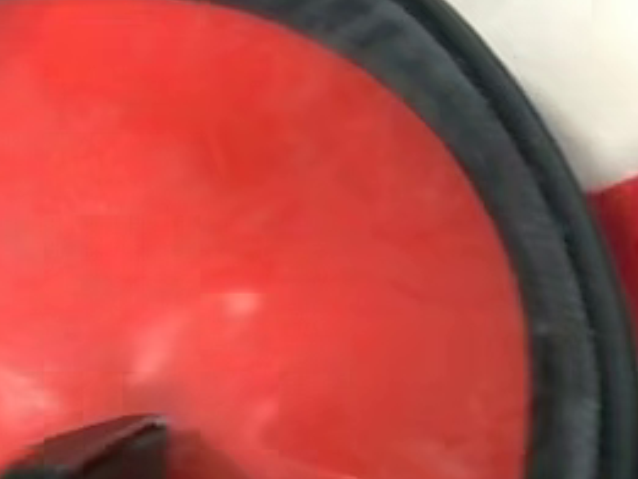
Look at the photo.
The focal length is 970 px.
Query: Say the depth of the table tennis paddle at (x=40, y=309). Give it in millimeters.
Result: 118
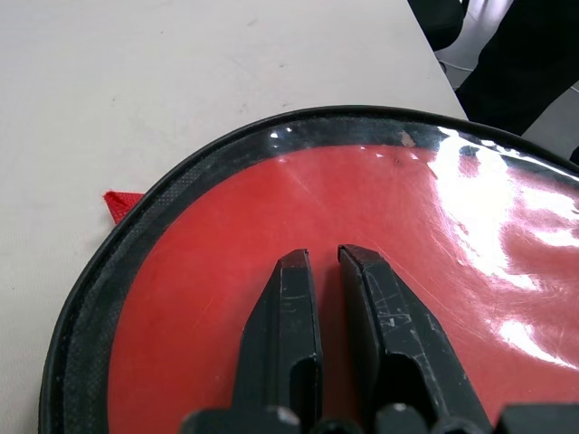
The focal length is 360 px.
Query: Say the depth of the table tennis paddle at (x=272, y=245). Give it in millimeters.
Result: 115
